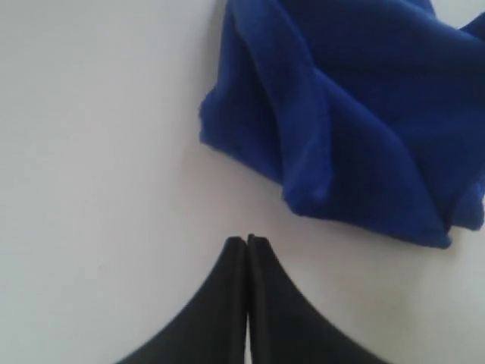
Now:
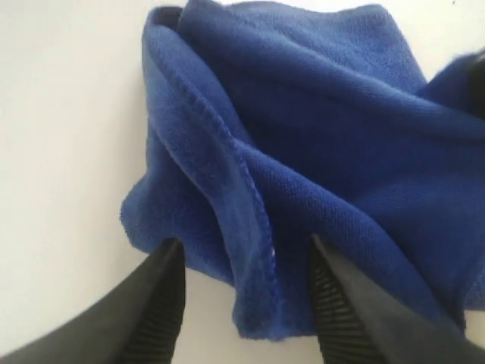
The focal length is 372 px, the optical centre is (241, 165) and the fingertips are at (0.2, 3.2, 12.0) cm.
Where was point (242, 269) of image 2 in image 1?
[297, 158]
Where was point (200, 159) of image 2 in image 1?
[277, 70]
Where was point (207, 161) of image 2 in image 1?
[281, 73]
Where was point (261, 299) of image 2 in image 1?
[314, 175]
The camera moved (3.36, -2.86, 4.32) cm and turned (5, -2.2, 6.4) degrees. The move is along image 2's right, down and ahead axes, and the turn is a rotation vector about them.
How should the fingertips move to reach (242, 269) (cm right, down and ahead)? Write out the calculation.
In image 1: (297, 158)
Lens distortion: small
With the camera's turn undone = (297, 158) rotated by (-5, 2.2, -6.4) degrees = (312, 183)
Shift in y = 183 - 269 = -86 px
Pixels from centre = 183 - 165 = 18 px
Depth = (focal length · move down - pixels from centre · move ahead) / shift = (372 · (-2.86) - 18 · 4.32) / (-86) = (-1063.92 - 77.76) / (-86) = -1141.68 / (-86) = 13.3 cm
Right of the camera = (x - centre x) · depth / focal length = (242 - 241) · 13.3 / 372 = 0.0 cm
Down from the camera = (y - centre y) · depth / focal length = (269 - 165) · 13.3 / 372 = 3.7 cm
Offset = (right, down, depth) - fingertips = (0.0, 3.7, 13.3) - (0.2, 3.2, 12.0) = (-0.2, 0.5, 1.3) cm
Between the fingers? maybe
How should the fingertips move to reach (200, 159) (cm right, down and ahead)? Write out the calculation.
In image 1: (277, 70)
Lens distortion: small
With the camera's turn undone = (277, 70) rotated by (-5, 2.2, -6.4) degrees = (282, 99)
Shift in x = 282 - 200 = 82 px
Pixels from centre = 282 - 241 = 41 px
Depth = (focal length · move right - pixels from centre · move ahead) / shift = (372 · 3.36 - 41 · 4.32) / 82 = (1249.92 - 177.12) / 82 = 1072.8 / 82 = 13.1 cm
Right of the camera = (x - centre x) · depth / focal length = (200 - 241) · 13.1 / 372 = -1.4 cm
Down from the camera = (y - centre y) · depth / focal length = (159 - 165) · 13.1 / 372 = -0.2 cm
Offset = (right, down, depth) - fingertips = (-1.4, -0.2, 13.1) - (0.2, 3.2, 12.0) = (-1.6, -3.4, 1.1) cm
Between the fingers? no
